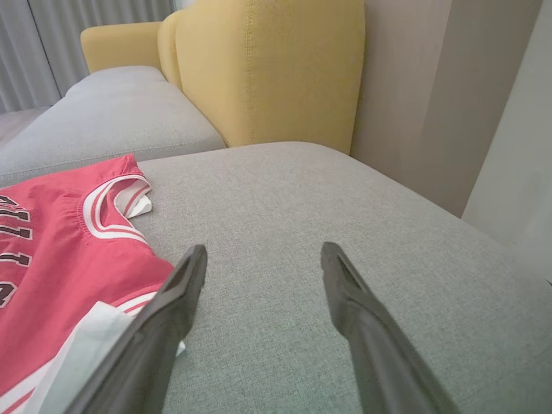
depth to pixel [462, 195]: 814 mm
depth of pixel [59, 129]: 708 mm
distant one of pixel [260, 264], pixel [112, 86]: pixel [112, 86]
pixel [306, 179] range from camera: 399 mm
